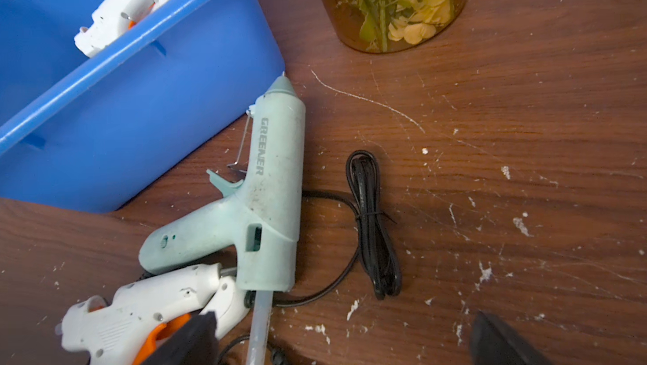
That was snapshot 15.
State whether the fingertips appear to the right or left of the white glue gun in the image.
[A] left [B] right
B
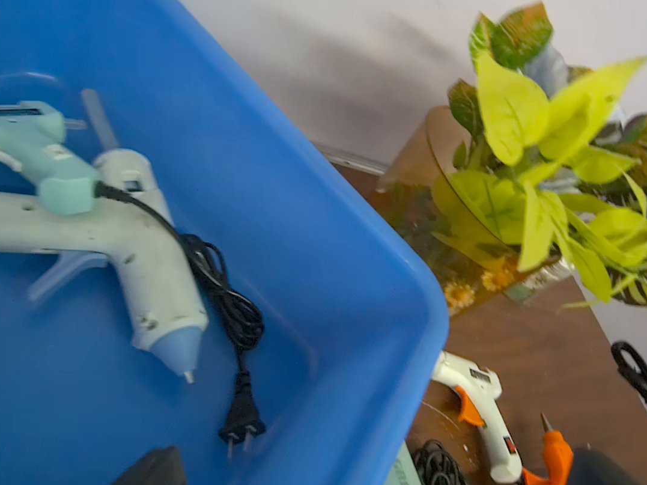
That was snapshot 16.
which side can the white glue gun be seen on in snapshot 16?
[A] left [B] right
B
